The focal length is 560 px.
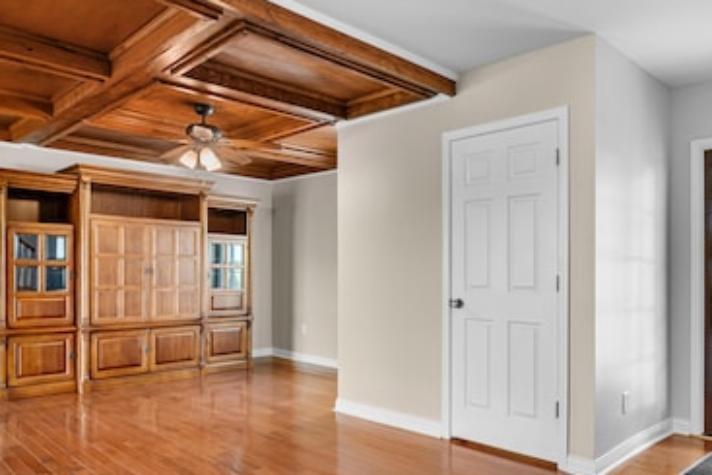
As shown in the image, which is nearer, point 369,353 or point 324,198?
point 369,353

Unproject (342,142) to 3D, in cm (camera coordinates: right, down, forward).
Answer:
(-11, -80, 488)

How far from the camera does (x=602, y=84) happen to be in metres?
3.41

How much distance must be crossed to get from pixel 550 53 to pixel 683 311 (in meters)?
2.14

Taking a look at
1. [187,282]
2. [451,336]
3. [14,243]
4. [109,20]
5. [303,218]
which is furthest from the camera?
[303,218]

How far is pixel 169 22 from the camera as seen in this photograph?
10.4 feet

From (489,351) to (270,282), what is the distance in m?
4.71

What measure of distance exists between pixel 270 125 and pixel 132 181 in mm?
1693

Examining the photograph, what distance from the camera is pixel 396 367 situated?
4.33 meters

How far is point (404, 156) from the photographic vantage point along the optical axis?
4.39m

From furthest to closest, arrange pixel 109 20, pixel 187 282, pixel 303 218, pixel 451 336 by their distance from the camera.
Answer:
pixel 303 218 > pixel 187 282 > pixel 451 336 > pixel 109 20

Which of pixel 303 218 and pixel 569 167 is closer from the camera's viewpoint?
pixel 569 167

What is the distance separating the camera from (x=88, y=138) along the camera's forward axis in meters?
6.02

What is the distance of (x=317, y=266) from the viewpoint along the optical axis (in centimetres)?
739

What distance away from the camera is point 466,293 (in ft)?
12.8

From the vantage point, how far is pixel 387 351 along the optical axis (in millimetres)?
4420

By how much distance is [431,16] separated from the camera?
3.20m

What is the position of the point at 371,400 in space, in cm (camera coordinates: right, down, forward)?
(13, 132, 448)

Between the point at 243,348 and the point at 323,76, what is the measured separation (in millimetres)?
4006

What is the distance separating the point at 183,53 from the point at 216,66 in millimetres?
539

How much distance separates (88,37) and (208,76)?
2.41 ft

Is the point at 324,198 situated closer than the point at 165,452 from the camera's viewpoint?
No

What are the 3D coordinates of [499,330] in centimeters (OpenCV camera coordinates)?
(96, 63, 371)
